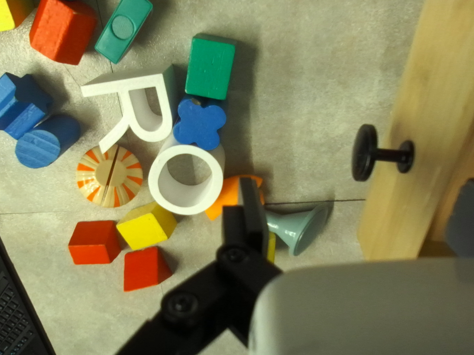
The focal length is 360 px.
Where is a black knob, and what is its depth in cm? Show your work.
Position in the image: (365, 152)
Edges: (352, 151), (413, 158)
Size in the image = √((413 − 352)² + (158 − 151)²) = 61 px
True size ≈ 3.1 cm
Depth = focal length × true size ÷ size in the image = 360 × 3.1 ÷ 61 = 18.3 cm
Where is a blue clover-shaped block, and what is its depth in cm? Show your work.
Position in the image: (200, 123)
Edges: (179, 118), (218, 129)
Size in the image = √((218 − 179)² + (129 − 118)²) = 41 px
True size ≈ 3.0 cm
Depth = focal length × true size ÷ size in the image = 360 × 3.0 ÷ 41 = 26.3 cm
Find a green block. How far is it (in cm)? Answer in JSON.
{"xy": [210, 66], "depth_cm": 25.5}
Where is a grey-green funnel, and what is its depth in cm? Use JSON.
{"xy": [302, 228], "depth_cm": 30.4}
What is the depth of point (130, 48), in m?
0.278
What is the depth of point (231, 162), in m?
0.326
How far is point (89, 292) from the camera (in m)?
0.425
